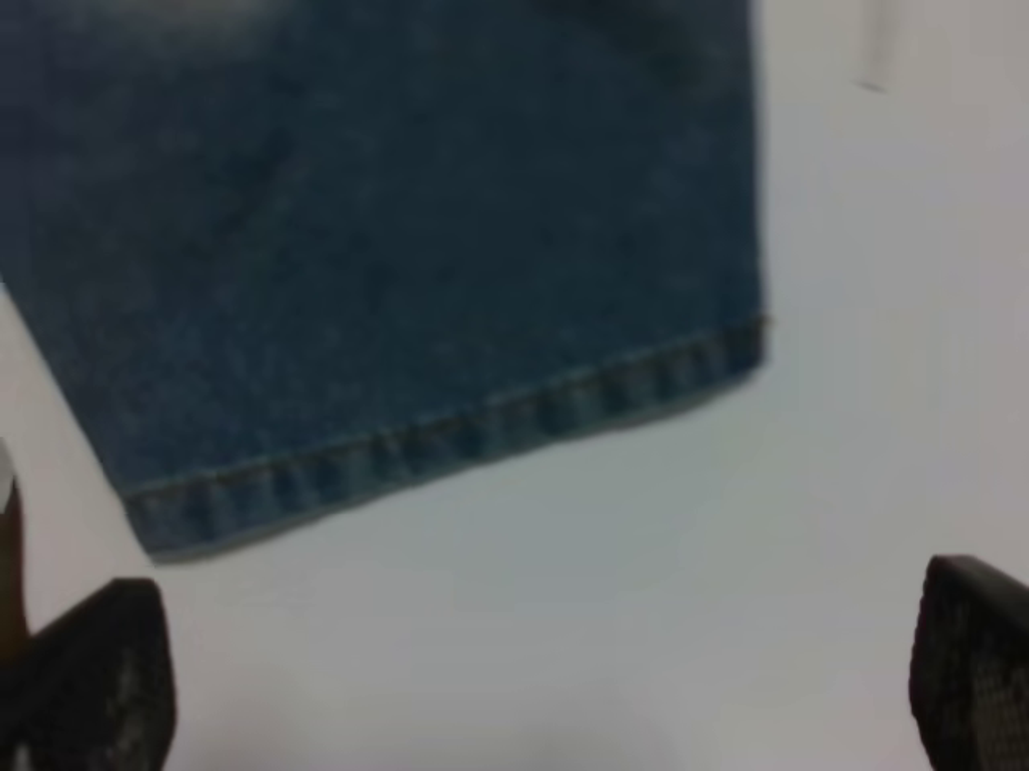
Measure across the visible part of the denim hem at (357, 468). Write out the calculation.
Real span: about 18.2 cm
Endpoints: (134, 529), (760, 360)
Apparent span = sqrt((760 - 134)^2 + (529 - 360)^2) = 648 px
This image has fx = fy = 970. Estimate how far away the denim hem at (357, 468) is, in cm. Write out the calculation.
Depth = focal length * real span / apparent span = 970 * 18.2 / 648 = 27.2 cm
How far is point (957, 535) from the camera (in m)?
0.32
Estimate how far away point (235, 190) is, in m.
0.24
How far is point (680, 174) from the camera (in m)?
0.28
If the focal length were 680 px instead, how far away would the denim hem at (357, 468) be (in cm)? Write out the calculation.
Depth = focal length * real span / apparent span = 680 * 18.2 / 648 = 19.1 cm
